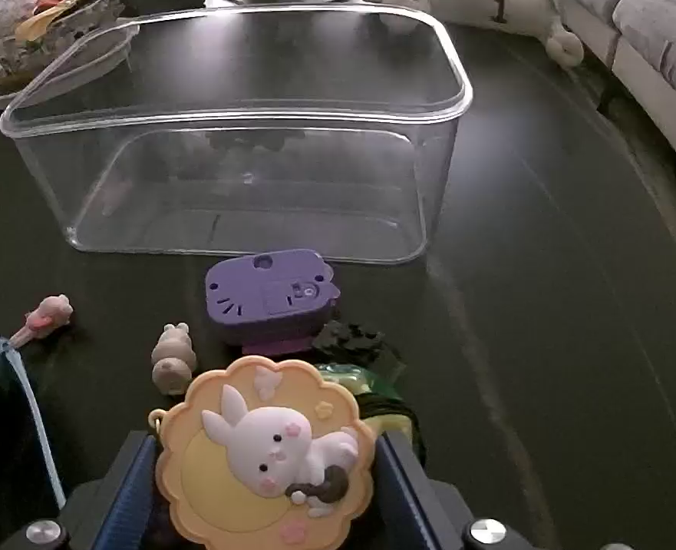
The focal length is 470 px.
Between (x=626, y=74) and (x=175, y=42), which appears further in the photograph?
(x=626, y=74)

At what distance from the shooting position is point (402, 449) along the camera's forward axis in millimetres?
105

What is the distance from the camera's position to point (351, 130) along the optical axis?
18.8 cm

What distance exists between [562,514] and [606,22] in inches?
54.31

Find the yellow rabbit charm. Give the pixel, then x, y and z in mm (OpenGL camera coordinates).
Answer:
[268,462], at (-16, -45, -106)

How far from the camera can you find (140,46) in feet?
0.942

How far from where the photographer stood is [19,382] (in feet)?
0.595

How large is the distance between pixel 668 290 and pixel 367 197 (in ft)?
0.680

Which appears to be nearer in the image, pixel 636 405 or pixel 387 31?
pixel 636 405

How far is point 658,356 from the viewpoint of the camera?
21.8 cm

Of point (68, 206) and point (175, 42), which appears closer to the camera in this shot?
point (68, 206)

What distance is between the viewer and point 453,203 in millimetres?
287

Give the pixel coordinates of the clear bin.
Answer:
(237,174)

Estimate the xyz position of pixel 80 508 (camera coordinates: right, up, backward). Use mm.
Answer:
(-49, -46, -74)

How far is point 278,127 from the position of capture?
184 mm

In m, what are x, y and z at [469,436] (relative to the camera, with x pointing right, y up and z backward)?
(0.058, -0.068, -0.190)

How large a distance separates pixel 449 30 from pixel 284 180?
407 mm

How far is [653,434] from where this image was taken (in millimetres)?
189

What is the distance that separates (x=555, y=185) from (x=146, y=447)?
0.306 meters
